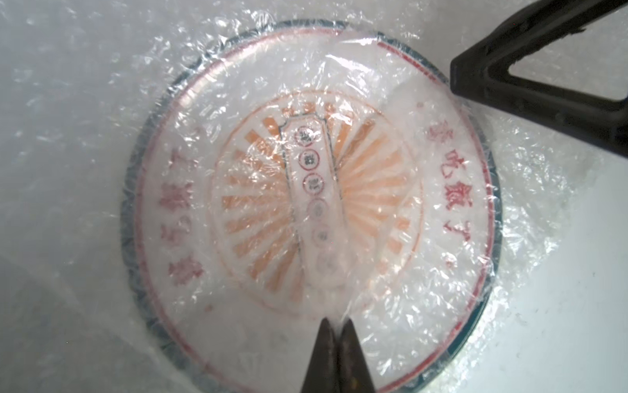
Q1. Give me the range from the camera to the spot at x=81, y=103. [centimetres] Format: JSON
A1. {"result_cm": 14.9}

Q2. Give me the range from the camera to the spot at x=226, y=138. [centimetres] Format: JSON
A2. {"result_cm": 14.2}

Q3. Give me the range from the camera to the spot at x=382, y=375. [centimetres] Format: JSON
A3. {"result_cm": 13.3}

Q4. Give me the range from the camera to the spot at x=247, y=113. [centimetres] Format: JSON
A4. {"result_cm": 14.3}

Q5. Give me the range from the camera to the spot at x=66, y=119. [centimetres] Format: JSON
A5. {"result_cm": 14.8}

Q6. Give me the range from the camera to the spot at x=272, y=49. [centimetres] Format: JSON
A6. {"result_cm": 14.7}

